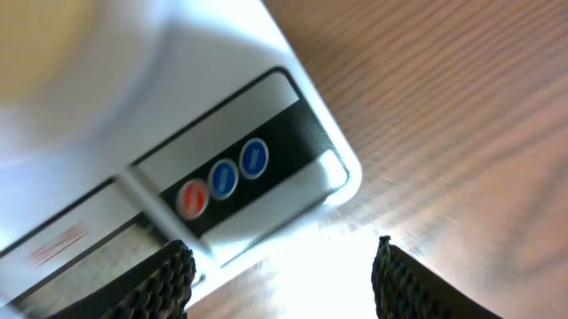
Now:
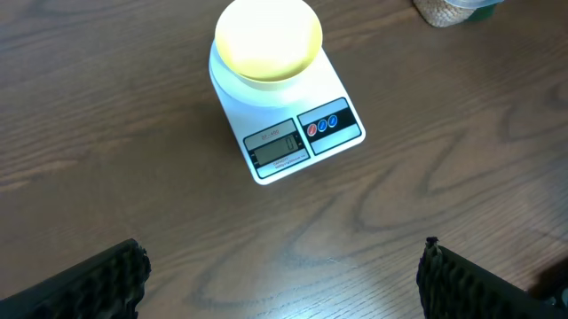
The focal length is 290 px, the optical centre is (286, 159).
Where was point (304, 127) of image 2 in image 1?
[167, 195]
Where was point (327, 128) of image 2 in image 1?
[242, 183]
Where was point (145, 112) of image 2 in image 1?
out of view
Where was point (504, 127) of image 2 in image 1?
out of view
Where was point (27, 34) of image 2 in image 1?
out of view
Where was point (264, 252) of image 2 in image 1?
out of view
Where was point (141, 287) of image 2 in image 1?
on the gripper
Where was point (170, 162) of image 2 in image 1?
out of view
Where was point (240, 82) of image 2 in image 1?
out of view
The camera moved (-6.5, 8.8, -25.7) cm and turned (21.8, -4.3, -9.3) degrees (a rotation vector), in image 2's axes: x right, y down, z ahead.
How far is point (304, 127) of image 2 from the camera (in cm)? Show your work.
Match in image 1: (167, 195)
Lens distortion: small
With the camera's turn undone = (167, 195) rotated by (-21.8, 4.3, 9.3) degrees = (166, 294)
Disparity in y = 294 - 127 = 167 px
Pixels from centre = 294 - 159 = 135 px
Depth = (focal length * move down - pixels from centre * move ahead) / disparity = (290 * 8.8 - 135 * (-25.7)) / 167 = (2552 - (-3469.5)) / 167 = 6021.5 / 167 = 36.1 cm
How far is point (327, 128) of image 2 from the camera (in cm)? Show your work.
Match in image 1: (242, 183)
Lens distortion: small
With the camera's turn undone = (242, 183) rotated by (-21.8, 4.3, 9.3) degrees = (247, 296)
Disparity in y = 296 - 128 = 168 px
Pixels from centre = 296 - 159 = 137 px
Depth = (focal length * move down - pixels from centre * move ahead) / disparity = (290 * 8.8 - 137 * (-25.7)) / 168 = (2552 - (-3520.9)) / 168 = 6072.9 / 168 = 36.1 cm
